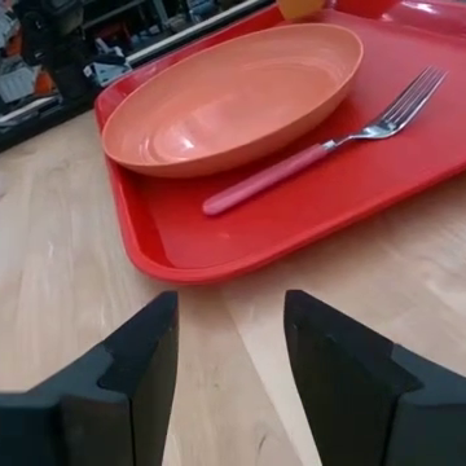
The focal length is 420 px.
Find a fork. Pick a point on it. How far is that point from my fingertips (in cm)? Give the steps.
Where the fingertips would meet: pixel (229, 307), depth ≈ 10.9 cm
Fork: pixel (387, 124), depth ≈ 30.3 cm
Forward = object depth - fingertip depth = 30.3 - 10.9 = 19.4 cm
Right of the fingertips ≈ 13.4 cm
Down from the fingertips ≈ -9.9 cm
Straight-line distance = sqrt(forward^2 + right^2 + down^2) = sqrt(19.4^2 + 13.4^2 + (-9.9)^2) = 25.6 cm
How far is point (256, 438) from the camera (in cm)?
18.0
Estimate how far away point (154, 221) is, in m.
0.324
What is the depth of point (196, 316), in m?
0.243
